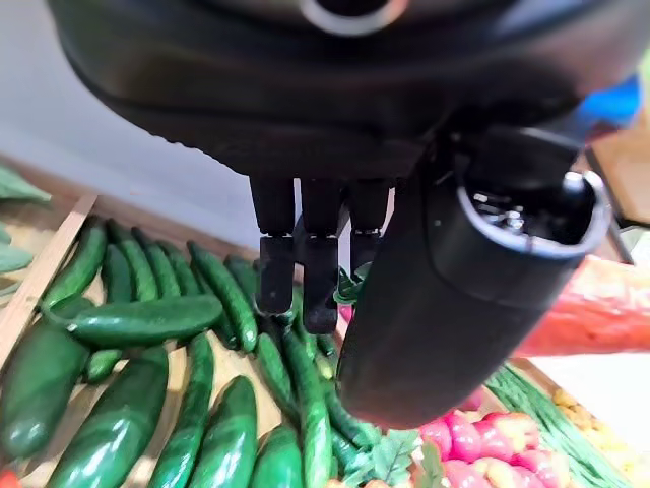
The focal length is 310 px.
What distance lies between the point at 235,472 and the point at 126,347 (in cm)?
16.1

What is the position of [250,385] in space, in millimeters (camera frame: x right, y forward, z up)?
(-103, 345, -143)

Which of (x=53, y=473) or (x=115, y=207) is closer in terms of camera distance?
(x=53, y=473)

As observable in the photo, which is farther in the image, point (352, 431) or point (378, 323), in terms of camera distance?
point (352, 431)

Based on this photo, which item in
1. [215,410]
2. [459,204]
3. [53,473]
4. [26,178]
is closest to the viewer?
[459,204]

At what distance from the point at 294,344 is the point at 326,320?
28.2 centimetres

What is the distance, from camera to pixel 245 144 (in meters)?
0.065

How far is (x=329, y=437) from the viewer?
1.012 feet

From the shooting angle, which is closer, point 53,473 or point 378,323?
point 378,323

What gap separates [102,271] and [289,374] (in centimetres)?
27.1

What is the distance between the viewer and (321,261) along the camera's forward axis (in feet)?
0.503

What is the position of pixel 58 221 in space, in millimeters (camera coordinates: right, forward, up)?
(-369, 397, 47)

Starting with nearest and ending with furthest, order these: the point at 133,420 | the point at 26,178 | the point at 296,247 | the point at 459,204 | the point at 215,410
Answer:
1. the point at 459,204
2. the point at 296,247
3. the point at 133,420
4. the point at 215,410
5. the point at 26,178

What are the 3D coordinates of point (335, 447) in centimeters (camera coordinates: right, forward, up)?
(-0.8, 32.7, -20.0)

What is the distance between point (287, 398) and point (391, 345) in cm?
32.8

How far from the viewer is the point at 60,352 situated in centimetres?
25.5

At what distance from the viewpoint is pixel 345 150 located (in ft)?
0.210

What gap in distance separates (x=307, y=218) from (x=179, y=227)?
47.2 cm

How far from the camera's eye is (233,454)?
0.850 feet

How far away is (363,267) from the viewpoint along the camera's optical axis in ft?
0.440

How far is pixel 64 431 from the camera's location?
0.767ft

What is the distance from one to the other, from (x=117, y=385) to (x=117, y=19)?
1.023 feet

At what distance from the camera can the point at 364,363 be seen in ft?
0.250
